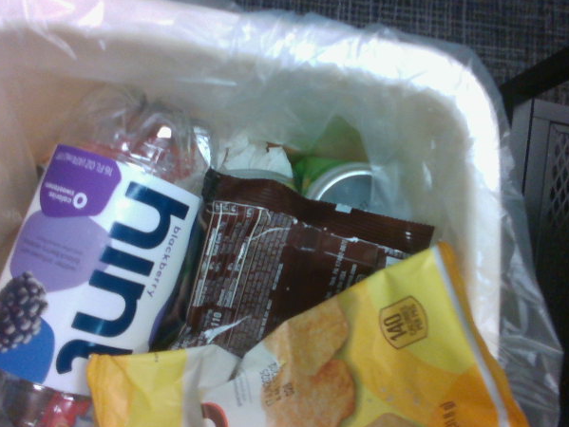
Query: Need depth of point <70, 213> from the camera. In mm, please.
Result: 182 mm or so.
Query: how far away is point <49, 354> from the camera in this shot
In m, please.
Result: Its depth is about 0.178 m.
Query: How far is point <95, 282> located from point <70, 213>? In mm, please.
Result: Roughly 23 mm in a straight line.
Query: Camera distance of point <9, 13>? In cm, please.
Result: Around 17.5 cm.
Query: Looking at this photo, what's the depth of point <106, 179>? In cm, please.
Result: Roughly 18.2 cm.
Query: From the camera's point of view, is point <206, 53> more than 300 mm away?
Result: No.
